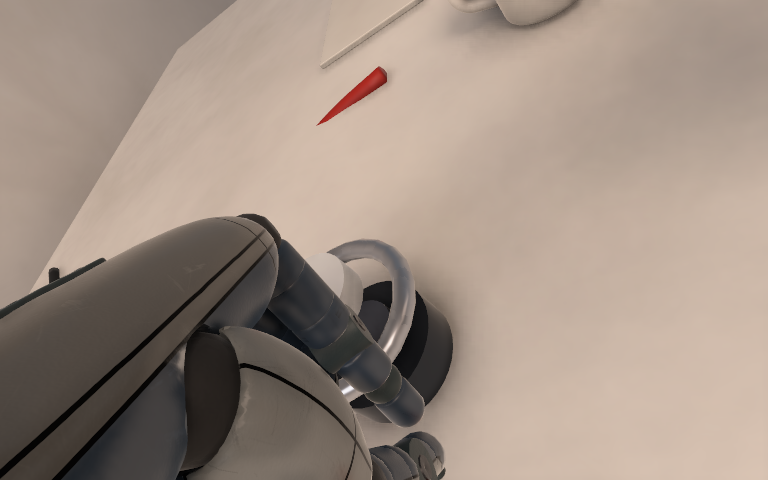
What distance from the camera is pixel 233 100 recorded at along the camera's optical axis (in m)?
0.822

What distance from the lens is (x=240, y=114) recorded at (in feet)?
2.494

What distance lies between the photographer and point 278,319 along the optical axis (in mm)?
153

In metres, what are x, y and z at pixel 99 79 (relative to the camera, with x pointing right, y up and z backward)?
(-0.760, 0.429, -1.301)

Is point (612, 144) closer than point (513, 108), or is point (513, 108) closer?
point (612, 144)

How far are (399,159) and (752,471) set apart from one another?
0.320m

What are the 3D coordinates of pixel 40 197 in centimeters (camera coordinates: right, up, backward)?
(-77.7, 9.6, -110.1)

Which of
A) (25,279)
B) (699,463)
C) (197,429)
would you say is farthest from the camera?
(25,279)

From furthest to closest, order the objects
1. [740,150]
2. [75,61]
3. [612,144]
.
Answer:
[75,61] → [612,144] → [740,150]

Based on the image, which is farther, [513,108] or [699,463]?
[513,108]

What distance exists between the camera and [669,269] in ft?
0.787

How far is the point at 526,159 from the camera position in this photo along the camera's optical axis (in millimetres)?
339

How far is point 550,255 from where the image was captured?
0.935 ft

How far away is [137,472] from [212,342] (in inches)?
0.98

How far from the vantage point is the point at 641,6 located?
13.86 inches

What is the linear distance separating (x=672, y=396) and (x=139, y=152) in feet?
3.480

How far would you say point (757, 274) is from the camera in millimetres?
216

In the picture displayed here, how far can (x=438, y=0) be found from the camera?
0.557 meters

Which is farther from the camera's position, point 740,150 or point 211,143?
point 211,143

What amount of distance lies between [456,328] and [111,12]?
5.043ft

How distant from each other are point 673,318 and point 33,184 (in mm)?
1280

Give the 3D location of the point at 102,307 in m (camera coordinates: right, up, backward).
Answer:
(-0.041, -0.010, -0.071)

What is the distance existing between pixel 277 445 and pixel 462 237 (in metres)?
0.267
